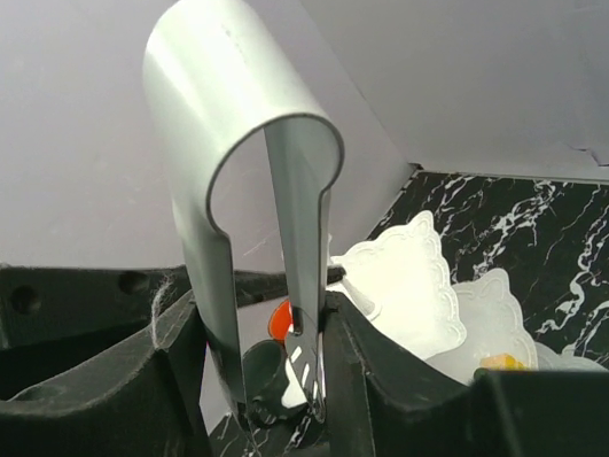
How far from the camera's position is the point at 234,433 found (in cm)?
77.2

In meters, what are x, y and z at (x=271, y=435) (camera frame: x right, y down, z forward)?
(-0.050, 0.306, 0.723)

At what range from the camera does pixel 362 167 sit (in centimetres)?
97.0

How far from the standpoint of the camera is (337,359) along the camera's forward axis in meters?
0.099

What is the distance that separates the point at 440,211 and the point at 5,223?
0.664 meters

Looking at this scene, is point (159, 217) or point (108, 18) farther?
point (159, 217)

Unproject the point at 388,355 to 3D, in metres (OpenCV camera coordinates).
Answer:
(0.015, 0.023, 0.091)

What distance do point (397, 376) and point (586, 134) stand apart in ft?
2.392

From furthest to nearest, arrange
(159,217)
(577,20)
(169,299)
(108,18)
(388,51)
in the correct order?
(388,51) > (159,217) > (108,18) > (577,20) > (169,299)

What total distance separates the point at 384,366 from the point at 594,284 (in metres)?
0.607

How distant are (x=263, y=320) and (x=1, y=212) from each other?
44.9 cm

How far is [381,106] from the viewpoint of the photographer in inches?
36.76

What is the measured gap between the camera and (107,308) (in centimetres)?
15.0

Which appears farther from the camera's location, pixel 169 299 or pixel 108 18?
pixel 108 18

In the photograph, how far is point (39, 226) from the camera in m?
0.673

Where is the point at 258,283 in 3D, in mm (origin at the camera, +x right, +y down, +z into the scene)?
(-17, 20, 178)

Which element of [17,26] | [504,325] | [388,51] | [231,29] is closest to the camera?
[231,29]

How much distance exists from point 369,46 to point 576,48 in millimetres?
326

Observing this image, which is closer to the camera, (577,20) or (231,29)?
(231,29)

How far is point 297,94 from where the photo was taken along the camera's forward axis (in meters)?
0.089

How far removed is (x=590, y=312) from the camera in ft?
1.870

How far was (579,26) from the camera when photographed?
589mm

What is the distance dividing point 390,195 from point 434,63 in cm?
30.7
